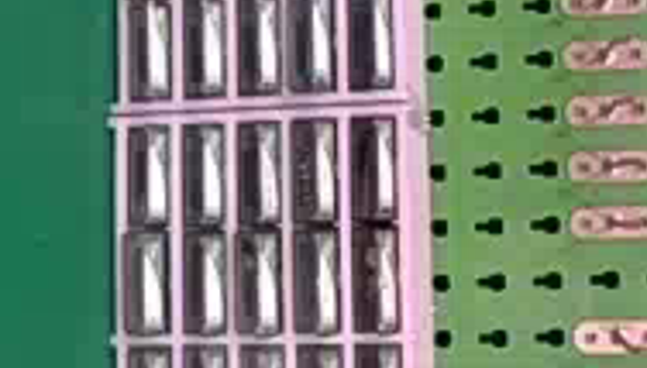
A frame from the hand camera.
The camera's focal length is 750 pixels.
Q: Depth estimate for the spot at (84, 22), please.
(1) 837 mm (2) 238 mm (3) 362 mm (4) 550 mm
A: 4
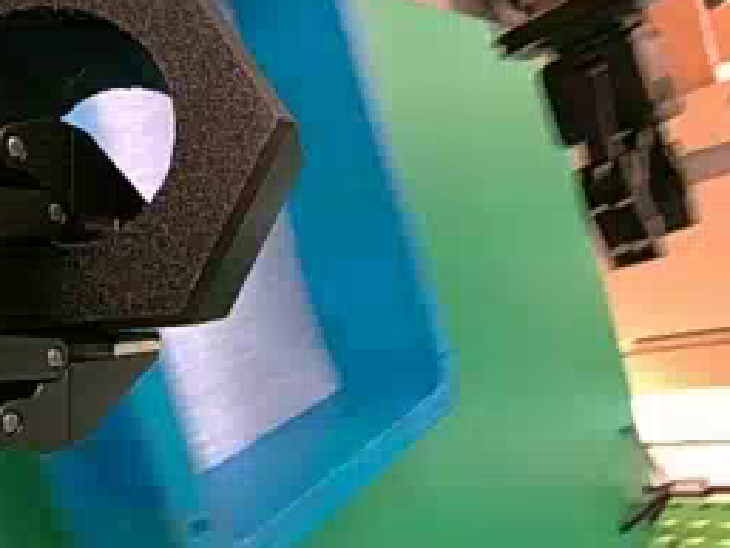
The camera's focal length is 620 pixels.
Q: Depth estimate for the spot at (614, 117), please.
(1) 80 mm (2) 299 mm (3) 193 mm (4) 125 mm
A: 2
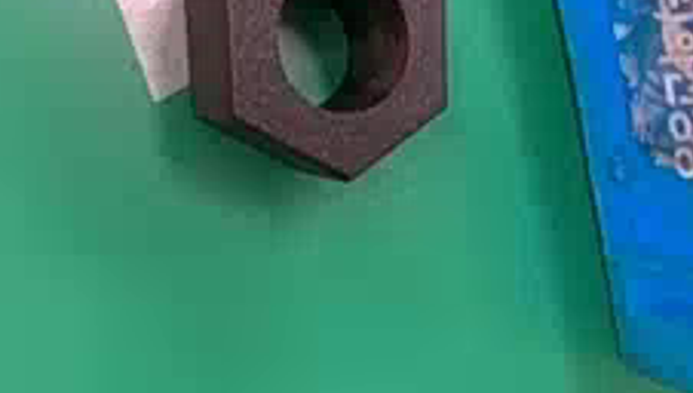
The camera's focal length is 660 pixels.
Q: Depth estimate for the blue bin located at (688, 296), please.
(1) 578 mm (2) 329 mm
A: 2
